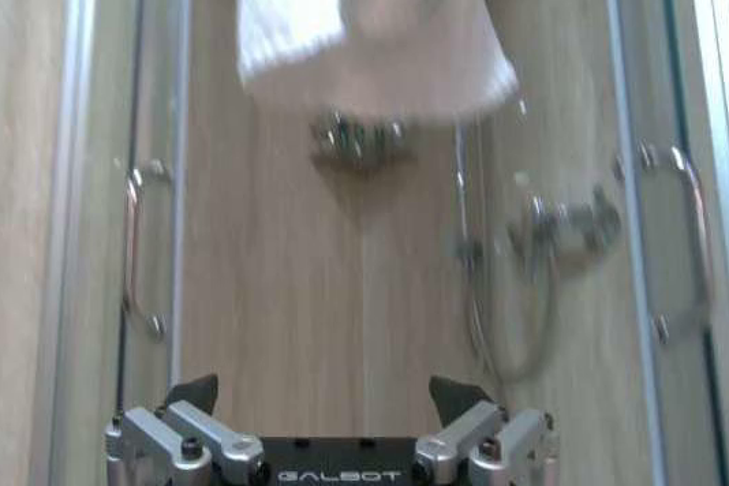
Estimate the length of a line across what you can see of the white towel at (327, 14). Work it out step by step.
True size ≈ 22.4 cm
Edges: (239, 14), (488, 14)
Apparent size = 488 − 239 = 249 px
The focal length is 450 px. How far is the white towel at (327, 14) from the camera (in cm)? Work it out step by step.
Distance = focal length × true size / apparent size = 450 × 22.4 / 249 = 40.5 cm
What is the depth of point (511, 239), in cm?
104.1
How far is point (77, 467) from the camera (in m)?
0.800
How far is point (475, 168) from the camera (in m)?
1.133
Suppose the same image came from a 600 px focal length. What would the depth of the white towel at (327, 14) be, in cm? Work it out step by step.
Distance = focal length × true size / apparent size = 600 × 22.4 / 249 = 54.0 cm
